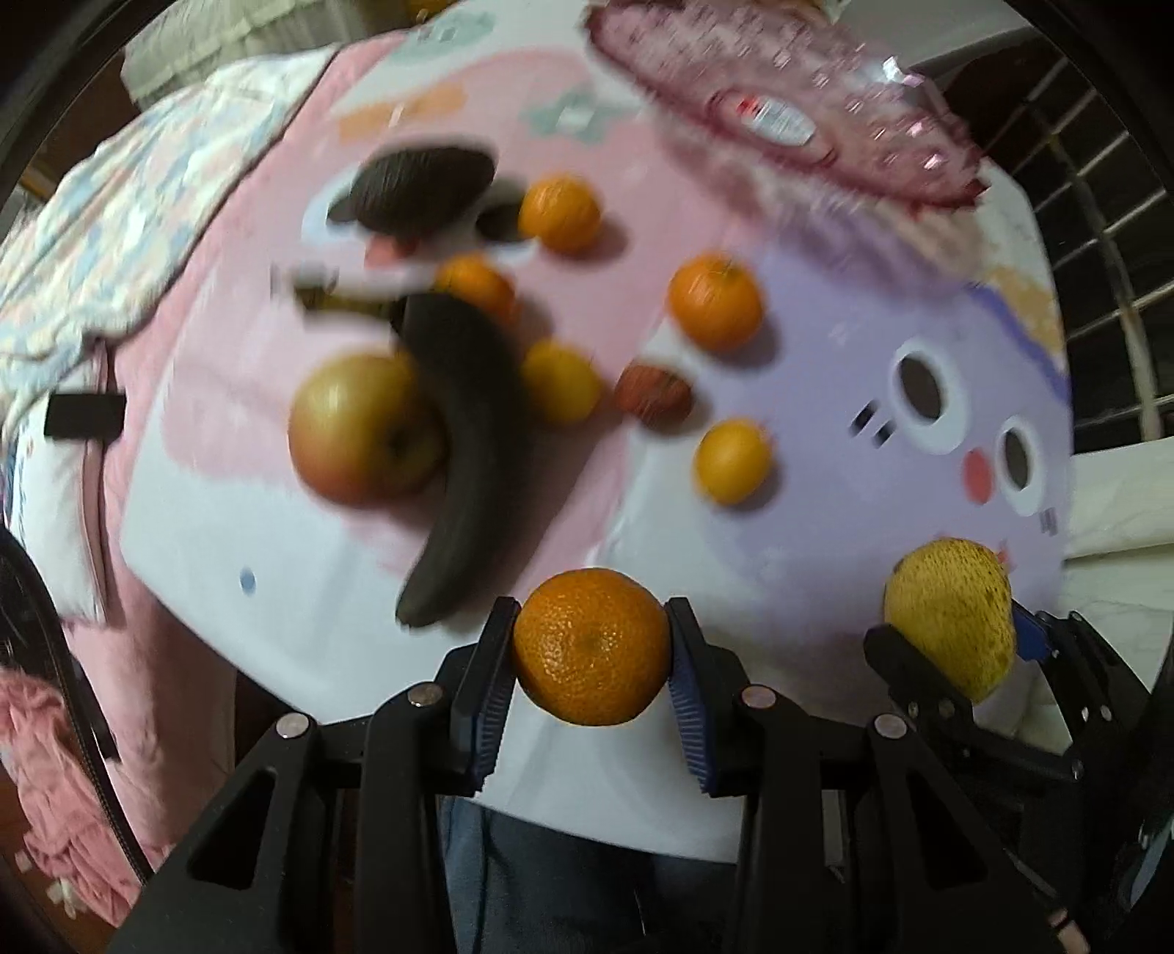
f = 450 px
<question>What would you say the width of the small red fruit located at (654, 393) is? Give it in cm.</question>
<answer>3.0 centimetres</answer>
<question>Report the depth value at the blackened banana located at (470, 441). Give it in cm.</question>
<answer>14.0 centimetres</answer>
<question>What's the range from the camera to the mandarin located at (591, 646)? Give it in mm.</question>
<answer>94 millimetres</answer>
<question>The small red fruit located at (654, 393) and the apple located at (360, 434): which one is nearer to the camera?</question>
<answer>the apple</answer>
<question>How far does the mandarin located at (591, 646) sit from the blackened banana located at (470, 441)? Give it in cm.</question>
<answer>7.8 centimetres</answer>
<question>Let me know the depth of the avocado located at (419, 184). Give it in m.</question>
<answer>0.158 metres</answer>
